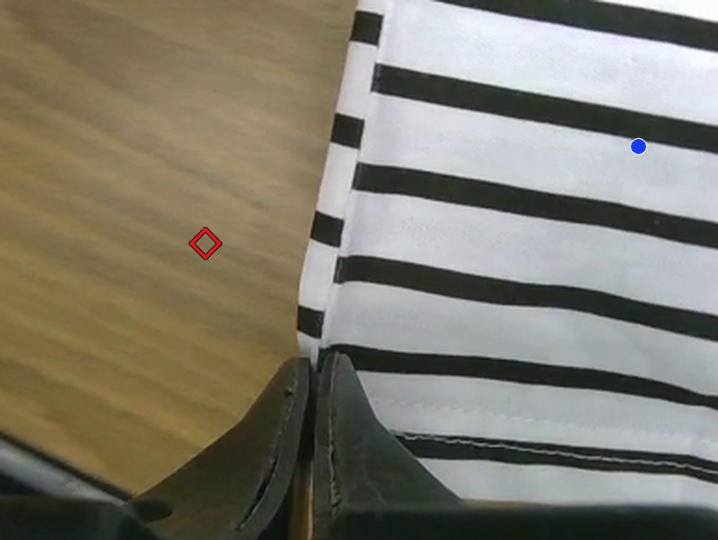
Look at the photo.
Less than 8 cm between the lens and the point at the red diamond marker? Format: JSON {"value": false}
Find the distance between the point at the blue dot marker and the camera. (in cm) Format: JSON {"value_cm": 15.0}
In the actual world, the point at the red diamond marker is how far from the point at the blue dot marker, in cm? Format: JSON {"value_cm": 9.8}
